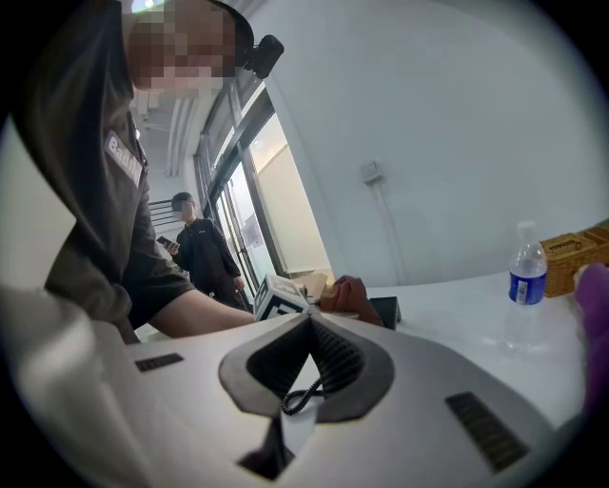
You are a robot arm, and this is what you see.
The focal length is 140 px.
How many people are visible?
Two people
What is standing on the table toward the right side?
It is a clear plastic bottle with a blue label.
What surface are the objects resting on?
A white tabletop
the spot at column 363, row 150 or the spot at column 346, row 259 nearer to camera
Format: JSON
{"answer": "spot at column 363, row 150"}
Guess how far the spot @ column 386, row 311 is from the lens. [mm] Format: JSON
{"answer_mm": 306}
